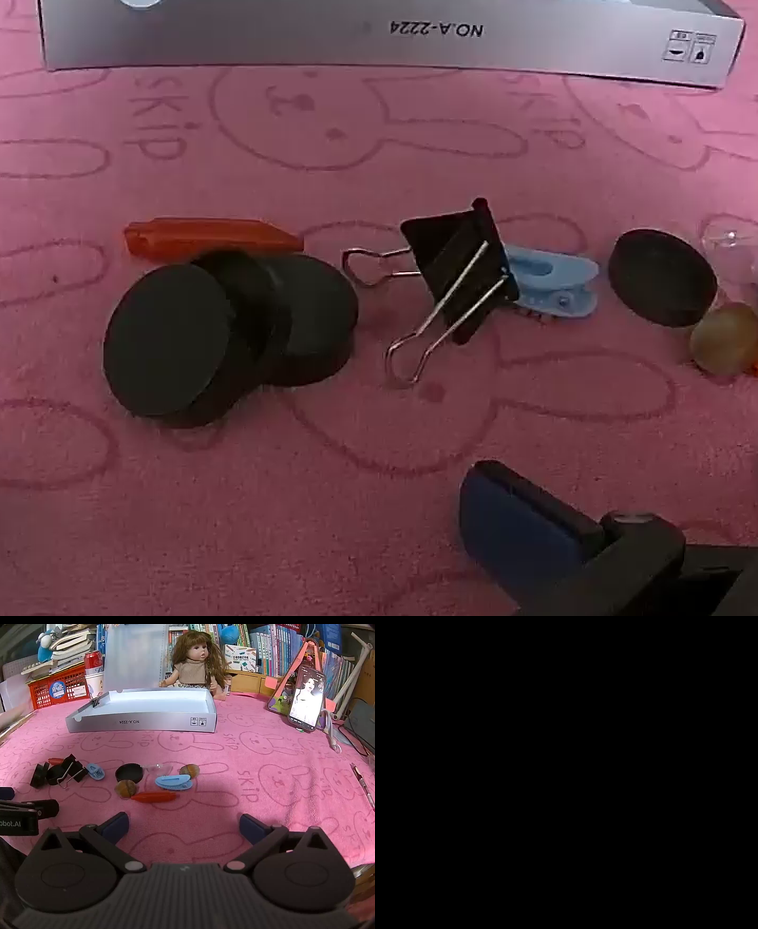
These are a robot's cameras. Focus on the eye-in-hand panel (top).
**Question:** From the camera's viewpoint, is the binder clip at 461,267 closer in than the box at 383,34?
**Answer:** Yes

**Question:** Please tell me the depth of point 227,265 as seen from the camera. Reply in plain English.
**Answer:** Maybe 170 mm.

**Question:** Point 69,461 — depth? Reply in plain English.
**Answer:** 152 mm or so.

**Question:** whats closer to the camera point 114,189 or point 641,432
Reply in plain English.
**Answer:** Looks like point 641,432.

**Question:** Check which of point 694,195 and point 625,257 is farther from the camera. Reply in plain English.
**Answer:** It's point 694,195.

